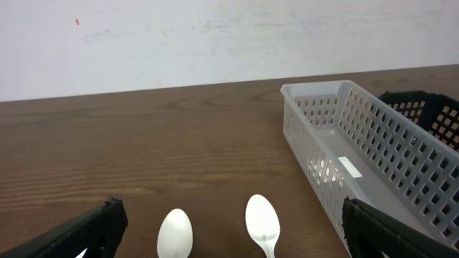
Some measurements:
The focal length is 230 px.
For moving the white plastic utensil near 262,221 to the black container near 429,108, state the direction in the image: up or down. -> Up
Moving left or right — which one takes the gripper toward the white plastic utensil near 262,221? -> Right
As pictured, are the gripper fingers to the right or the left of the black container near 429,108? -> Left
